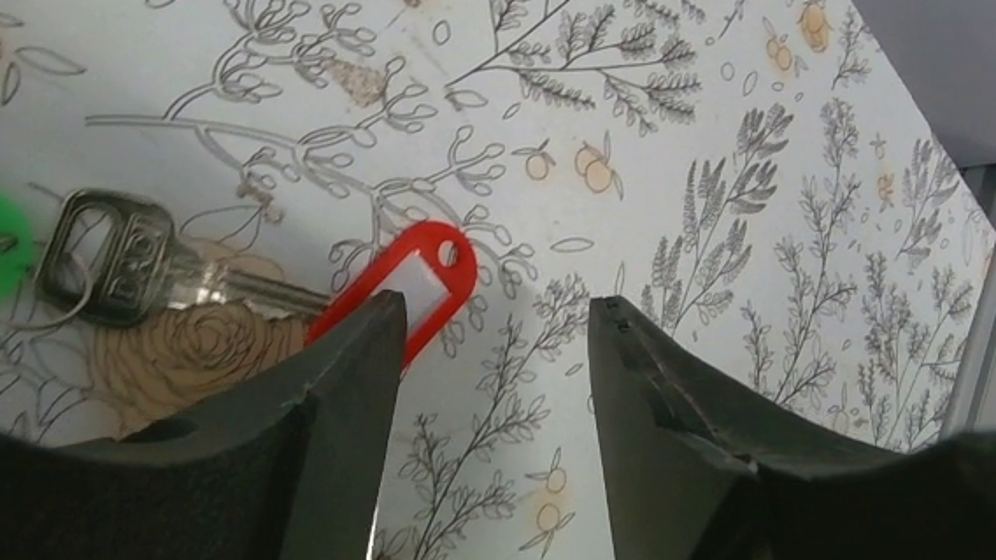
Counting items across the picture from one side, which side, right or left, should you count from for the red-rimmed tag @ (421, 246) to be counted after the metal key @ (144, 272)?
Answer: Left.
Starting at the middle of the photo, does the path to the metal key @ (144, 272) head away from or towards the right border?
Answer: Away from.
